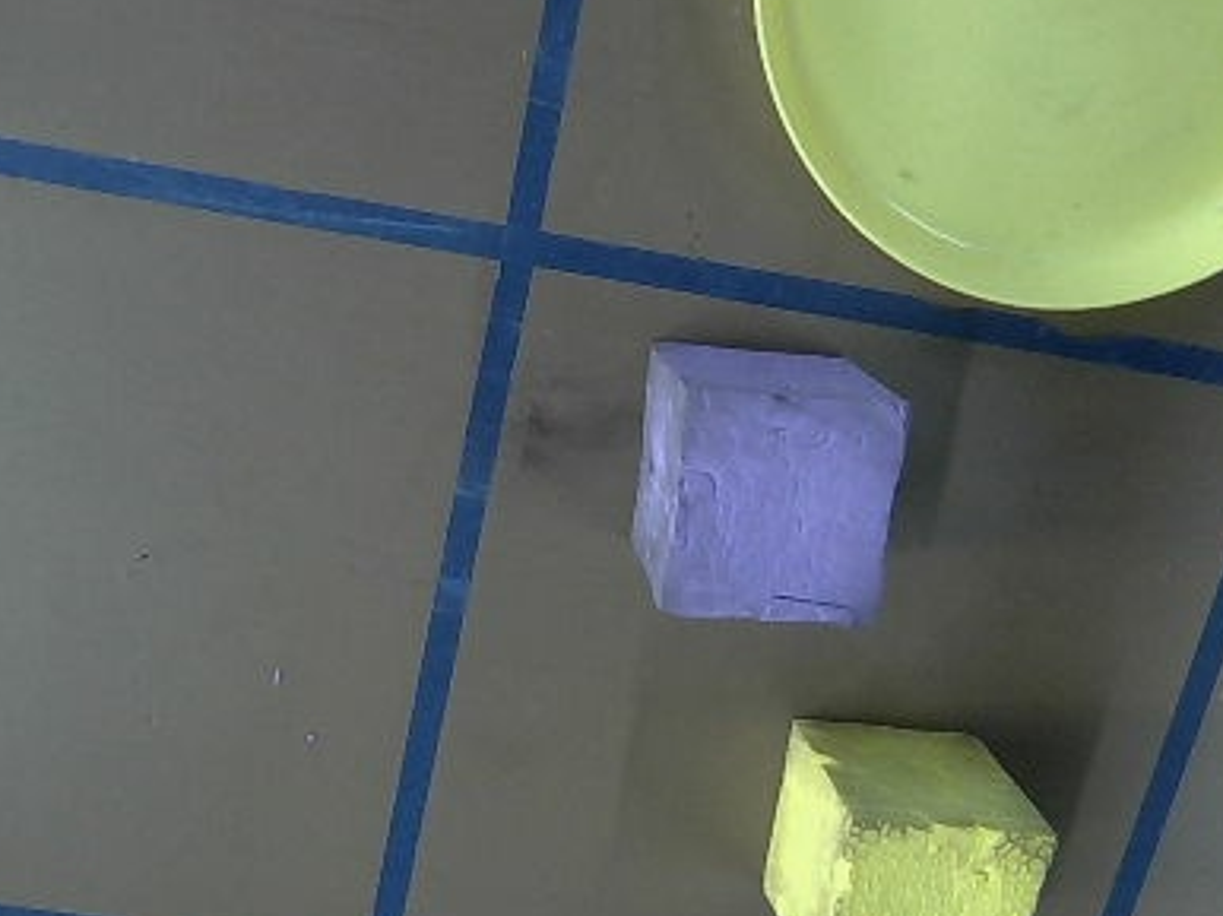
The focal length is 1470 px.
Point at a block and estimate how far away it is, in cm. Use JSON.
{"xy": [910, 854], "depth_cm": 40.3}
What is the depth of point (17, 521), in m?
0.43
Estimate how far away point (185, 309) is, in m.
0.41
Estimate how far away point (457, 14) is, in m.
0.39
